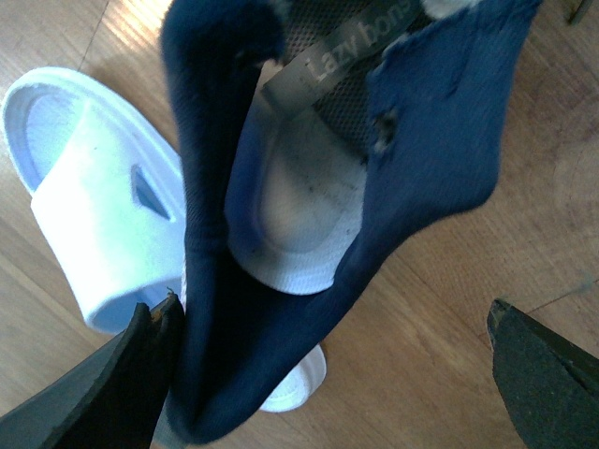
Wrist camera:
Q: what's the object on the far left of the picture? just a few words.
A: a pale blue slide sandal
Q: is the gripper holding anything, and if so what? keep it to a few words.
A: a piece of dark navy fabric
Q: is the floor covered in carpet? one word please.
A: no
Q: Is the pale blue slide at (94,207) nearer the camera than the navy collar at (211,282), or is it the reverse? Answer in JSON.
A: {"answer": "navy collar"}
